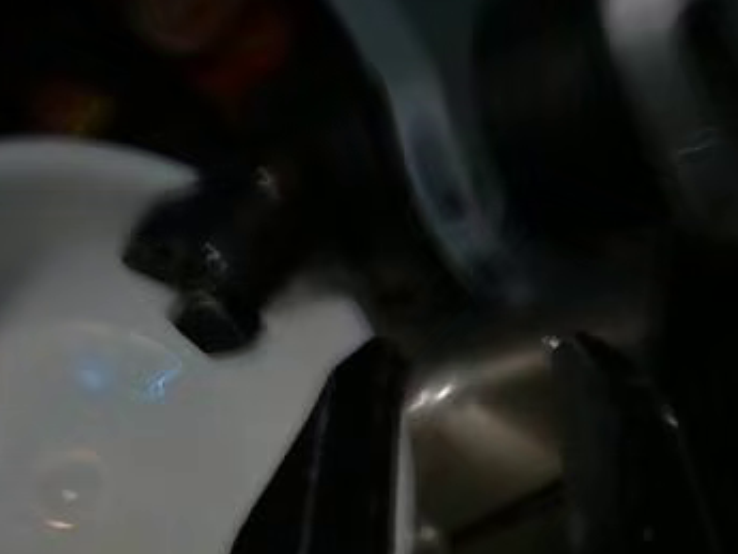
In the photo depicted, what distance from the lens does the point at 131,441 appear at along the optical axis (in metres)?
0.173

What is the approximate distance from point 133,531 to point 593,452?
113 millimetres

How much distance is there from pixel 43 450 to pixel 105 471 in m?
0.012

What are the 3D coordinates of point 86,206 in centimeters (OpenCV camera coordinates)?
(-4.8, -1.2, 15.2)

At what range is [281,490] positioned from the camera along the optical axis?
3.20 inches

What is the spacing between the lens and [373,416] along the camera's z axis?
0.091 metres

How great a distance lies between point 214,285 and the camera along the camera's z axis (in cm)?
14.2

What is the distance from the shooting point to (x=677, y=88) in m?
0.130

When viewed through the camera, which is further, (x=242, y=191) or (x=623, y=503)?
(x=242, y=191)

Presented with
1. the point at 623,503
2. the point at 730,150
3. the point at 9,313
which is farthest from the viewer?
the point at 9,313

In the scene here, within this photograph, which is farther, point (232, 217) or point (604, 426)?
point (232, 217)

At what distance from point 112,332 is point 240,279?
0.044m

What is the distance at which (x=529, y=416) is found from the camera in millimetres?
571

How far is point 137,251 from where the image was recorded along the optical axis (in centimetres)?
14.7

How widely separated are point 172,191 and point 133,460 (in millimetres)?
58

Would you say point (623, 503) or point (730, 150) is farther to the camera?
point (730, 150)

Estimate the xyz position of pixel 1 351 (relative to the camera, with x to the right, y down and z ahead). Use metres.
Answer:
(-0.070, 0.014, 0.171)

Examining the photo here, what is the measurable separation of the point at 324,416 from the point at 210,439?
89mm

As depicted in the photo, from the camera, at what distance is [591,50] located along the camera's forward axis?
131 millimetres

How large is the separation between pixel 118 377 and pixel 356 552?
10.8 centimetres

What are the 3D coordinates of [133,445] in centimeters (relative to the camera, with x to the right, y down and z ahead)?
(-4.5, 3.3, 17.3)

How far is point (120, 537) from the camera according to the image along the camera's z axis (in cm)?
17.1

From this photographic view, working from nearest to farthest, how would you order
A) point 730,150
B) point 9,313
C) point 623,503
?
1. point 623,503
2. point 730,150
3. point 9,313
